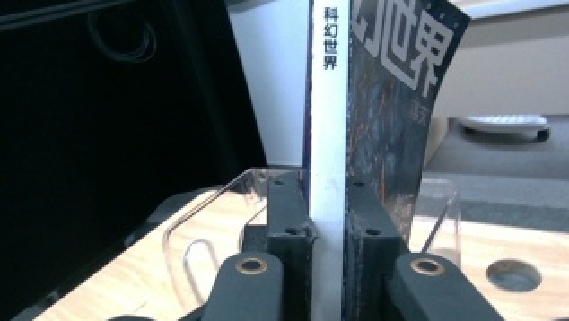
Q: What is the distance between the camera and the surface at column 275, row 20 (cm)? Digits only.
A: 174.7
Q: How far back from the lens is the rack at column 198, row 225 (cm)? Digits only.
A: 41.1
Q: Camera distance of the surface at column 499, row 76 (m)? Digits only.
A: 1.381
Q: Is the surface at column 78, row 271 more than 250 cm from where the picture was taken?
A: nope
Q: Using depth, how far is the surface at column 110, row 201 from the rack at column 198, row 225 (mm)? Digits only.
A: 1305
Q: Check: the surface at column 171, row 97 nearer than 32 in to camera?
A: nope
